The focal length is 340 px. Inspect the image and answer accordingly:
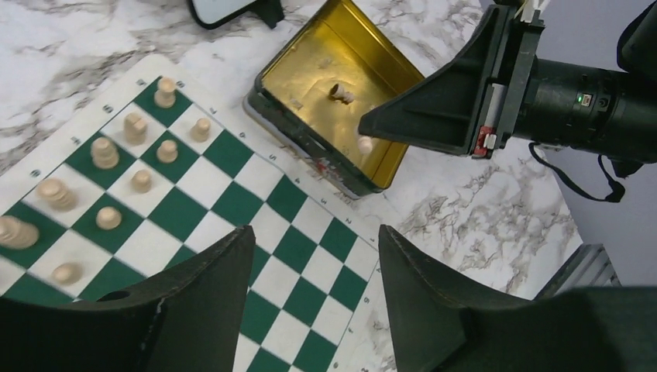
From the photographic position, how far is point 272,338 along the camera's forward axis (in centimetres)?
31.1

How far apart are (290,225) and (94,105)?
20.1 centimetres

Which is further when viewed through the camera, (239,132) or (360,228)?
(360,228)

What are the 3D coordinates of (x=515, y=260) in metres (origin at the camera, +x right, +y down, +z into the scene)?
(0.285, 0.110, 0.517)

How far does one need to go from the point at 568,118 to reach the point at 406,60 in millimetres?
226

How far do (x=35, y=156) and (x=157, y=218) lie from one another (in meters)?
0.10

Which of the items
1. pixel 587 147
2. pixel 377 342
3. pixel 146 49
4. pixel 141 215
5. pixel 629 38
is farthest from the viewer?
pixel 377 342

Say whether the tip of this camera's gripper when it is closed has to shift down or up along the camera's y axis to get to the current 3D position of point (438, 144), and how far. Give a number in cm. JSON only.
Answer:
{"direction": "up", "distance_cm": 5.1}

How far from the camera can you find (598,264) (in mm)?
630

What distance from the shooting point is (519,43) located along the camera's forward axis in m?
0.22

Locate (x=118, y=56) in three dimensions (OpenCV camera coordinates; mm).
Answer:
(-190, -119, 297)

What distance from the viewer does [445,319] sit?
0.198ft

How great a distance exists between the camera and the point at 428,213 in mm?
445

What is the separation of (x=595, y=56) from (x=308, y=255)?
1.889 ft

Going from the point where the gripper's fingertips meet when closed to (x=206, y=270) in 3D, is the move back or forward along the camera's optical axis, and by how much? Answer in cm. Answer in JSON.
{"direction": "back", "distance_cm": 5.8}

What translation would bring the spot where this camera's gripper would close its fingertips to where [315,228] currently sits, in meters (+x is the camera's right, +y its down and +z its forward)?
(-0.010, 0.022, 0.208)

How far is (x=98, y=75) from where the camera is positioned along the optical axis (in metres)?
0.29

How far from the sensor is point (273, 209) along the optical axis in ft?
1.11

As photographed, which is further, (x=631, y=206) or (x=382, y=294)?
(x=631, y=206)

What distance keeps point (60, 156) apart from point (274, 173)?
176mm

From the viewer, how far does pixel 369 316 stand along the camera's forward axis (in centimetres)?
36.8

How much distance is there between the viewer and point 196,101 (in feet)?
1.06

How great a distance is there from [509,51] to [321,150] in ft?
0.59

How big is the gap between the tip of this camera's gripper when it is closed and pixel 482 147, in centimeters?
14.3

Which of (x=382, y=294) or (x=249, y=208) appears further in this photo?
(x=382, y=294)

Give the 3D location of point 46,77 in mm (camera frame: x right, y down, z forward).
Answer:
(-230, -90, 268)

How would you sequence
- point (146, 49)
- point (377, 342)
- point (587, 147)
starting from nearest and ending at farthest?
1. point (587, 147)
2. point (146, 49)
3. point (377, 342)
